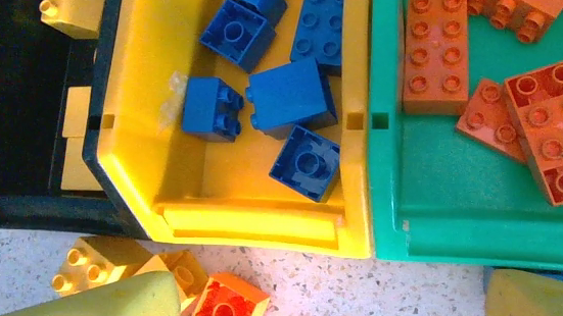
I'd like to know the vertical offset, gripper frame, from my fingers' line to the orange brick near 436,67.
Up: 1.7 centimeters
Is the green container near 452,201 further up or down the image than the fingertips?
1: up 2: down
1: up
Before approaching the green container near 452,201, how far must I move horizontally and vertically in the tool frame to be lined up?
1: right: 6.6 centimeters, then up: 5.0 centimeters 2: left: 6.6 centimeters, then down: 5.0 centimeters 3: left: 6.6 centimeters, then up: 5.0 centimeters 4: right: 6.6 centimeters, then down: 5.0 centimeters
4: right: 6.6 centimeters, then down: 5.0 centimeters
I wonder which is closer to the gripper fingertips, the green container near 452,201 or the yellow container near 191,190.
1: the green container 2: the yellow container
1: the green container
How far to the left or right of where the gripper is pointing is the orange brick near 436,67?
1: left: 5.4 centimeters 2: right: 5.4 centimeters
2: right: 5.4 centimeters
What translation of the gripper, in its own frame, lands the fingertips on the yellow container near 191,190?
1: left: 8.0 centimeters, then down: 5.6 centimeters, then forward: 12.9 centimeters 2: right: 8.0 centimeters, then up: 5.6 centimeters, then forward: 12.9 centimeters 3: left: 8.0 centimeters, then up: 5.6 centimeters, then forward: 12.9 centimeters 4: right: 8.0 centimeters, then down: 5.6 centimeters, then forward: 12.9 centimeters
1: left: 8.0 centimeters, then down: 5.6 centimeters, then forward: 12.9 centimeters
